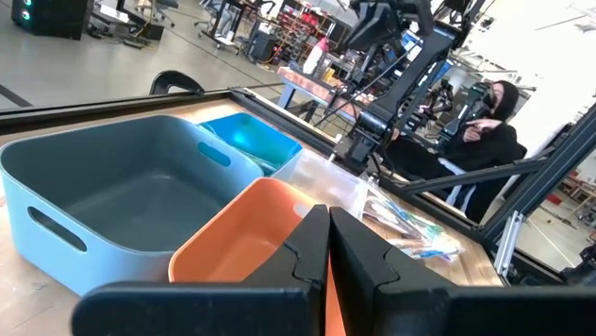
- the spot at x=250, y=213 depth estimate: 34.2 centimeters.
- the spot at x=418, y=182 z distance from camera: 75.4 centimeters.
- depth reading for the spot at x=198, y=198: 38.3 centimeters.
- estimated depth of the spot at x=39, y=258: 22.1 centimeters.
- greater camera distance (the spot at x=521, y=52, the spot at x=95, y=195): The spot at x=521, y=52.
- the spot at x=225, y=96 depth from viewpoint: 78.1 centimeters.
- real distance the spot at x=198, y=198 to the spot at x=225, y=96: 45.8 centimeters.
